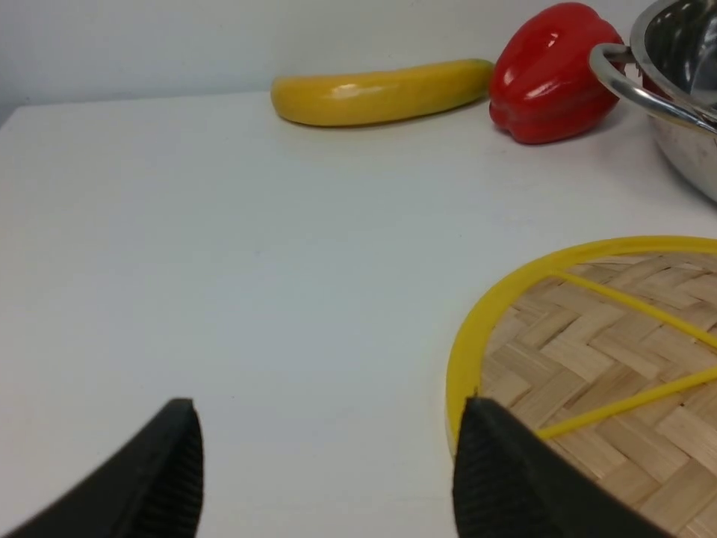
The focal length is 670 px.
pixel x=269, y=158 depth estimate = 46.7 cm
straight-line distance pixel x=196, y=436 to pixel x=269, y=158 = 37.4 cm
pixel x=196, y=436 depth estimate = 11.0 cm
